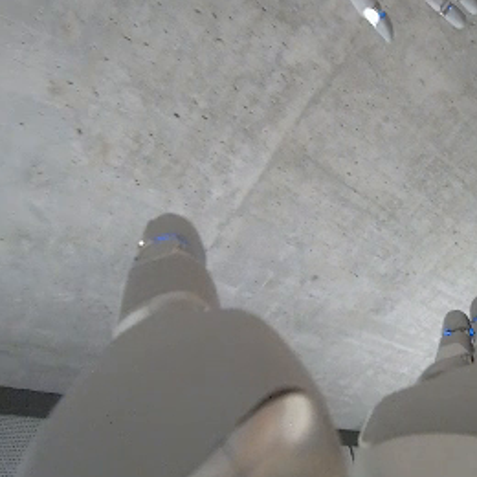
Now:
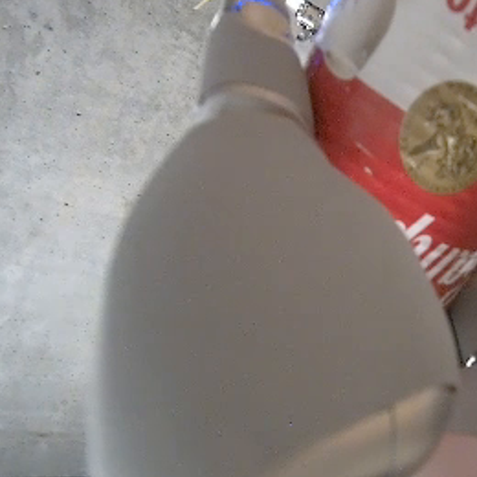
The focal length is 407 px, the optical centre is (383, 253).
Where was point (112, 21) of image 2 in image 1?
out of view
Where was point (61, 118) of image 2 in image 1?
out of view
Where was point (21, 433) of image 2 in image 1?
out of view
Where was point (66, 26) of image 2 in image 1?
out of view
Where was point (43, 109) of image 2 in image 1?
out of view
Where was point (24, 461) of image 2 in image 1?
out of view
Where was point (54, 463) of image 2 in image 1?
out of view
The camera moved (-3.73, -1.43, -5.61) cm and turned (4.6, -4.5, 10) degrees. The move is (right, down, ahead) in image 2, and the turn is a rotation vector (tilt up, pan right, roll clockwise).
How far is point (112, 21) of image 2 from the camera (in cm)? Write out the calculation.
In image 1: out of view, so can't triangulate
Depth by eye ≈ 77.0 cm
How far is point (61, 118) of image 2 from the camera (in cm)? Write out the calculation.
In image 1: out of view, so can't triangulate
Depth by eye ≈ 81.5 cm
